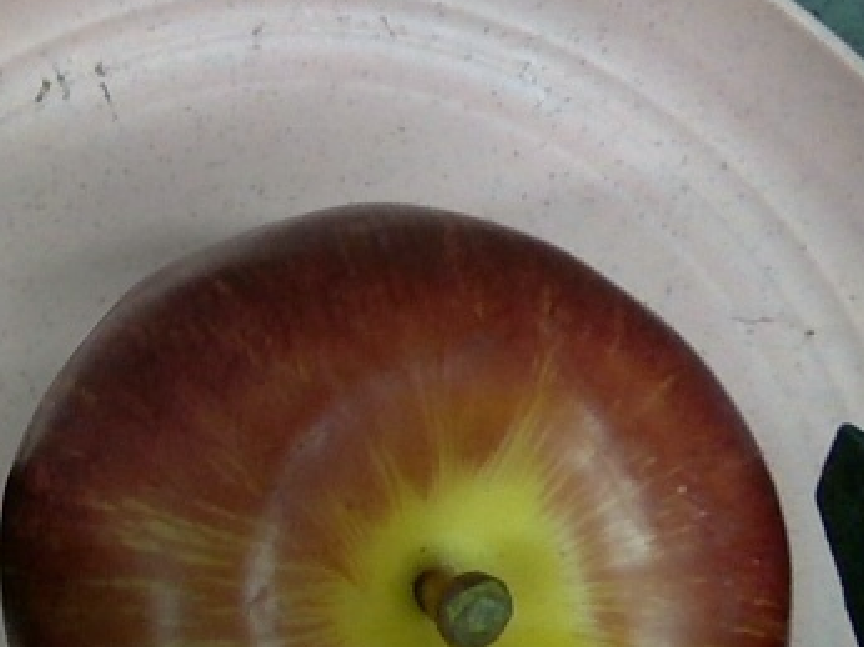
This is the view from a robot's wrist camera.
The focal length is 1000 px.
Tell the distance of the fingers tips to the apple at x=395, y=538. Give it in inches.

The gap between the jaw tips and the apple at x=395, y=538 is about 0.9 inches.

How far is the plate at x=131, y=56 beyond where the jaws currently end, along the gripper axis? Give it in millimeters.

Projected onto the approach axis, the distance from the fingertips to the plate at x=131, y=56 comes to 81 millimeters.

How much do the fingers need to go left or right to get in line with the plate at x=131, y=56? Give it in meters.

The left/right gap between the gripper fingers and the plate at x=131, y=56 measures 0.038 meters left.

